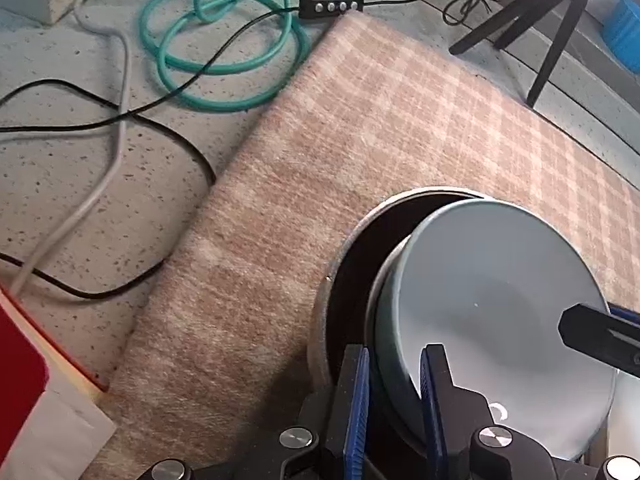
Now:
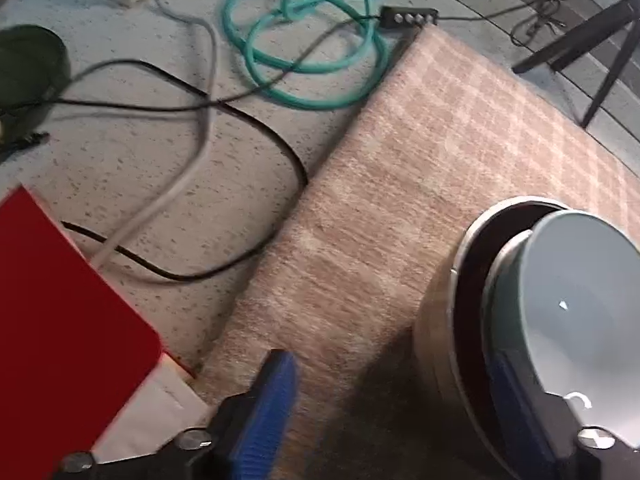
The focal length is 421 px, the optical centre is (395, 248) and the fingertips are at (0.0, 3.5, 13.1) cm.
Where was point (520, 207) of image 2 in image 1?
[418, 198]
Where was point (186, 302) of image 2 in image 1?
[101, 320]
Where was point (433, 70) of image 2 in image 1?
[352, 58]
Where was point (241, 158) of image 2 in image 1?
[152, 169]
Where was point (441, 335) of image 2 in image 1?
[316, 349]
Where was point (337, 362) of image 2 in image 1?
[241, 375]
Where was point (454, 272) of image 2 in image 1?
[331, 274]
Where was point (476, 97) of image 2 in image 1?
[400, 83]
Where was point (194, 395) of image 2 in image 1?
[102, 414]
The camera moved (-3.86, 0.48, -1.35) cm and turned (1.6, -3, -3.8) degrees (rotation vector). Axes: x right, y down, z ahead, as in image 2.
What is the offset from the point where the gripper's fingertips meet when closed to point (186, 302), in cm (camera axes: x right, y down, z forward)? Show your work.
Same point in image 1: (101, 320)
Lens distortion: too large to triangulate
Depth ≈ 20.2 cm
Right of the camera ≈ -11.0 cm
Down from the camera ≈ 2.8 cm
From the fingertips = (right, down, depth) - fingertips = (-11.0, 2.8, 20.2) - (0.0, 3.5, 13.1) = (-11.0, -0.7, 7.1) cm
Between the fingers? no
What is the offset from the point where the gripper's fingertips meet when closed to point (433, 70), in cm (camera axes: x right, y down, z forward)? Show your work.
Same point in image 1: (352, 58)
Lens distortion: too large to triangulate
Depth ≈ 31.7 cm
Right of the camera ≈ 3.1 cm
Down from the camera ≈ -14.4 cm
From the fingertips = (right, down, depth) - fingertips = (3.1, -14.4, 31.7) - (0.0, 3.5, 13.1) = (3.1, -17.9, 18.6) cm
Between the fingers? no
